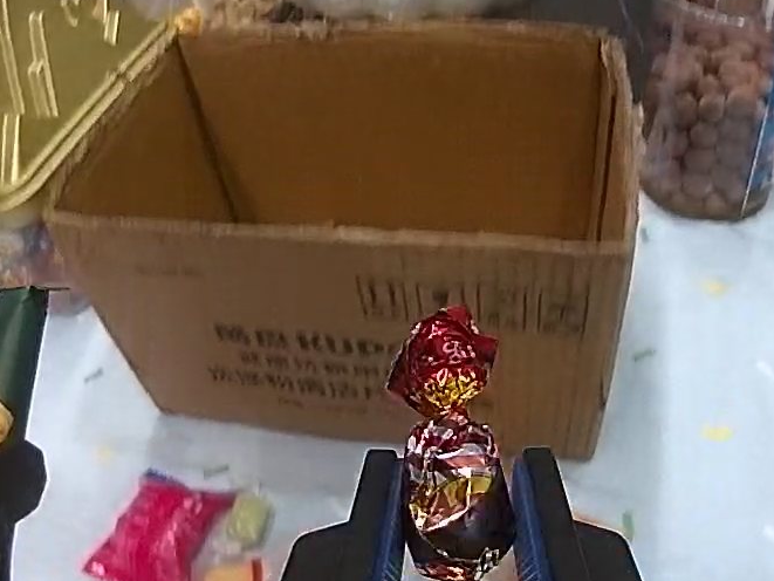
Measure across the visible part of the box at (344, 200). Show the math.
Real span: about 20.5 cm
Endpoints: (328, 435), (356, 27)
Apparent span = sqrt((356 - 328)^2 + (435 - 27)^2) = 409 px
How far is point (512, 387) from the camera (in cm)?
29.7
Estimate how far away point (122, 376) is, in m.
0.396
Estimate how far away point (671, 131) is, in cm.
43.0
